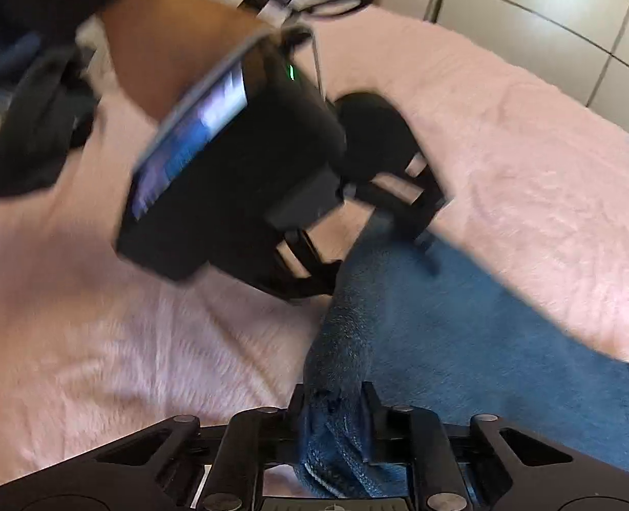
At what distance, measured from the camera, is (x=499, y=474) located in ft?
0.193

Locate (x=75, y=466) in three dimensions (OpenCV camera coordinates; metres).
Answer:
(-0.047, 0.039, 0.055)

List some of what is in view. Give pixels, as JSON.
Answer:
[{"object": "bedspread", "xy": [79, 315]}]

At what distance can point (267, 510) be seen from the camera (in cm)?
5.1

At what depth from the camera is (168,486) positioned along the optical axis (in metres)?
0.058

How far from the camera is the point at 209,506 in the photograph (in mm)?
51

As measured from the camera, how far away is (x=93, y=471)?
0.179 feet

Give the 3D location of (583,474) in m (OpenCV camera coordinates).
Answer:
(0.050, 0.038, 0.049)

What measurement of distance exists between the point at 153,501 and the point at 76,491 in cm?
1.6

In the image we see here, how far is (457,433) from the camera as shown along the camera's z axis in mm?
83

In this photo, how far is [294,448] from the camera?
8.7 cm

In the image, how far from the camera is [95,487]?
0.050 m
